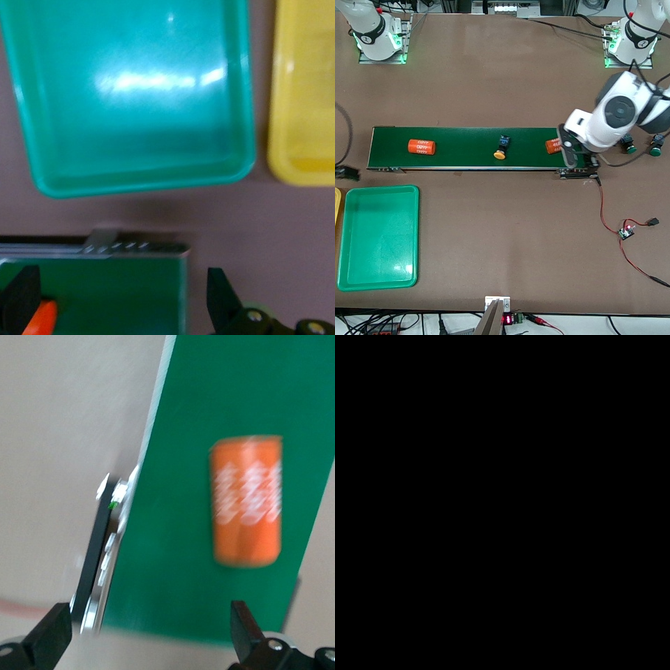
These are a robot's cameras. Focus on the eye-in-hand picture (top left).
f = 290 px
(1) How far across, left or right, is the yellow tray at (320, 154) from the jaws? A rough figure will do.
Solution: right 21 cm
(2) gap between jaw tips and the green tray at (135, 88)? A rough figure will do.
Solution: approx. 22 cm
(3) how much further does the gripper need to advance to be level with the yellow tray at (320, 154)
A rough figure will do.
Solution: approx. 16 cm
